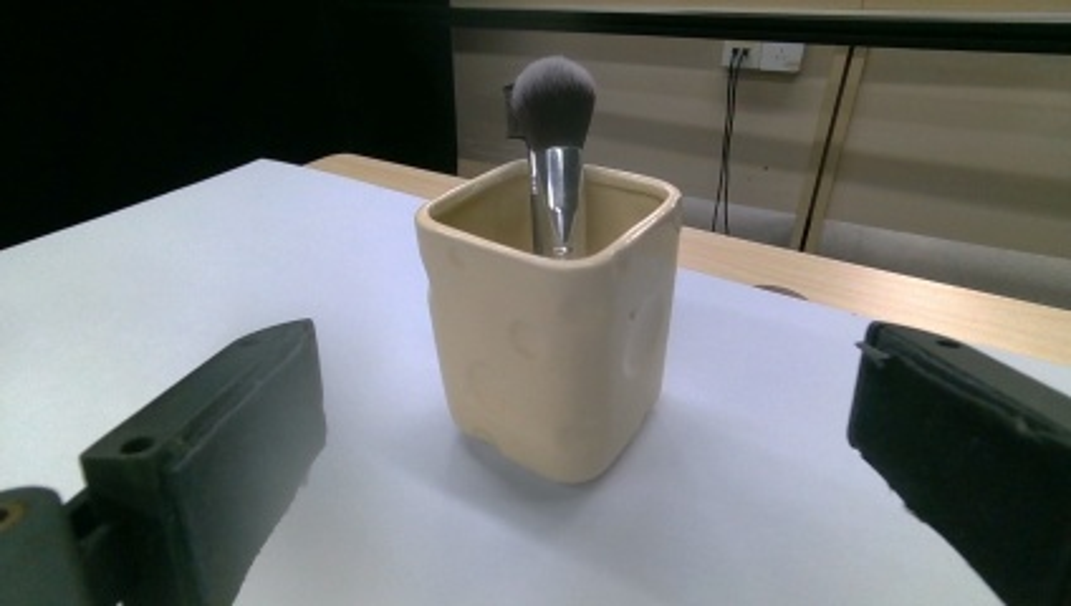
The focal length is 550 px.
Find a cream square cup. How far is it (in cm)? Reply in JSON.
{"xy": [549, 329], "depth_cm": 17.8}
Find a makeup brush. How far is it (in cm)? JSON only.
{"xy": [554, 145], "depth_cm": 22.4}
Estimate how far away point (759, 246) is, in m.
0.436
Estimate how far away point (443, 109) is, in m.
1.353
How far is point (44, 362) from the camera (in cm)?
31.7
